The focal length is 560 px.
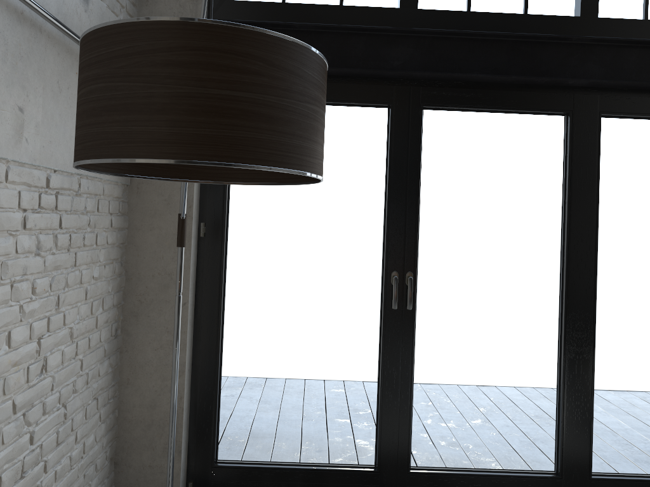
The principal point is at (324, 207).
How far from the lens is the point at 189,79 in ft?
3.40

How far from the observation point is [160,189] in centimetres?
296

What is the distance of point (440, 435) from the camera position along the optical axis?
4217mm

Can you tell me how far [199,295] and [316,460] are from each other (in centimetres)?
147

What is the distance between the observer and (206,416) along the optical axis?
3.06 m

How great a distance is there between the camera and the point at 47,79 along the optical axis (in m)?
2.02

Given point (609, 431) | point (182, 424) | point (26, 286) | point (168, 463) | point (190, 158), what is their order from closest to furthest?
1. point (190, 158)
2. point (26, 286)
3. point (168, 463)
4. point (182, 424)
5. point (609, 431)

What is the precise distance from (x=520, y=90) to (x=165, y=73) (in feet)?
8.44

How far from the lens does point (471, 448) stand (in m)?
4.02

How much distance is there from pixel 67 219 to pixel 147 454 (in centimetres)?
142

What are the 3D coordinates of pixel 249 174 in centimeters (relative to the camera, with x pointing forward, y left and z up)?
(157, 21, 9)

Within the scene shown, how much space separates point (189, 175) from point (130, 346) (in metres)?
1.72

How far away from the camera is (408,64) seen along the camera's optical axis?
3.10 meters

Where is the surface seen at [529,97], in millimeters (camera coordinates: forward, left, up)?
(3147, -1143, 615)

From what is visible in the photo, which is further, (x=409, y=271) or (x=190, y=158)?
(x=409, y=271)

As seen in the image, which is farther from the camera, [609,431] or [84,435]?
[609,431]

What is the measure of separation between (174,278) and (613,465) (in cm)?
319

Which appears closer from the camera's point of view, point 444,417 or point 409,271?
point 409,271

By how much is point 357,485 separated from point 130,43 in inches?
109

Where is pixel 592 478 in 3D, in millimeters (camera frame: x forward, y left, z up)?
(3093, -1473, -1496)

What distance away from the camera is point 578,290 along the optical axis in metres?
3.12

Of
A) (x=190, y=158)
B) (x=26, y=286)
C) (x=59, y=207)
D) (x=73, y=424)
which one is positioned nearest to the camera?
(x=190, y=158)

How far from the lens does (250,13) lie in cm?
312
